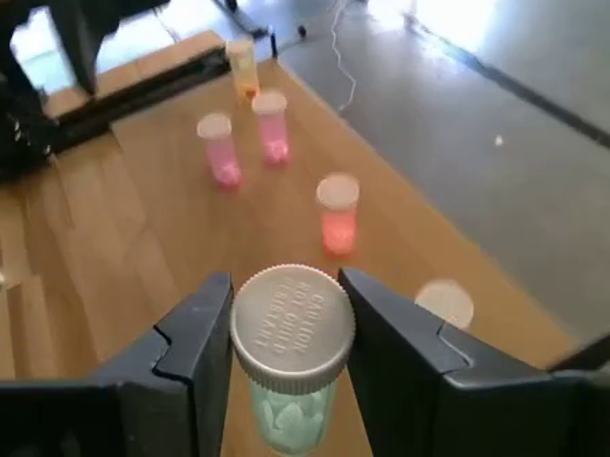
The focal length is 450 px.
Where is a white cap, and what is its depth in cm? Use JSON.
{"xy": [290, 323], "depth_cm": 8.9}
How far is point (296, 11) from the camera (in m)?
2.498
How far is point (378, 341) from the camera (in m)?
0.079
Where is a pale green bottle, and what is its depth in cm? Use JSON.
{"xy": [289, 374], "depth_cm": 8.3}
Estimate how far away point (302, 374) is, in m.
0.083
